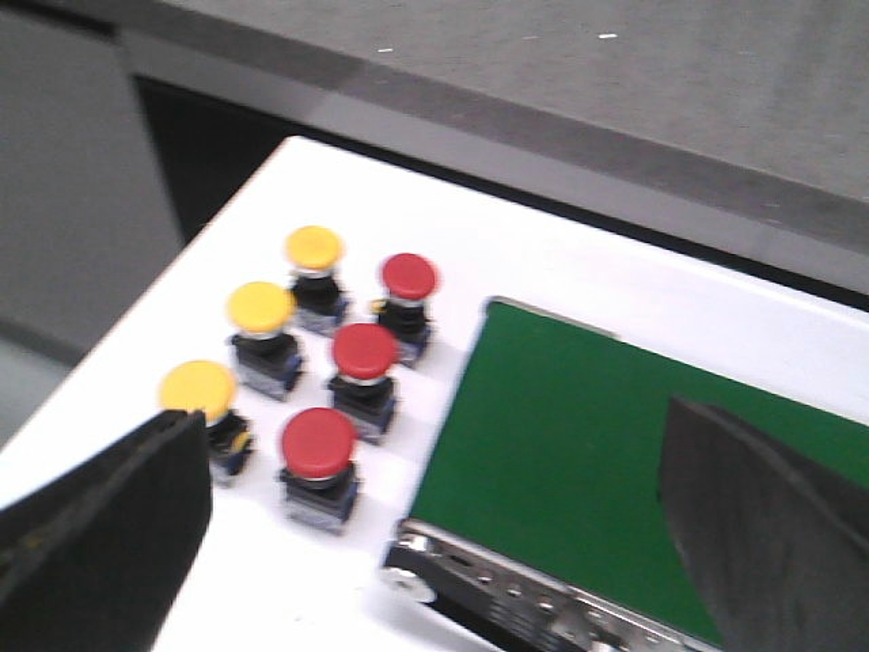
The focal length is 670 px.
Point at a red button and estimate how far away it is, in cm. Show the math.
Position in the image: (318, 440)
Edge pixels: (281, 443), (353, 443)
Size in the image = 353 - 281 = 72 px
Real size: about 3.5 cm
Depth = focal length * real size / size in the image = 670 * 3.5 / 72 = 32.6 cm
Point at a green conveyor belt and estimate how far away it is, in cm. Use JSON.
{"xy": [541, 474], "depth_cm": 33.7}
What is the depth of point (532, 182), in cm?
57.1
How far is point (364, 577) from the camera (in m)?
0.36
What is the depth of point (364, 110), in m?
0.58
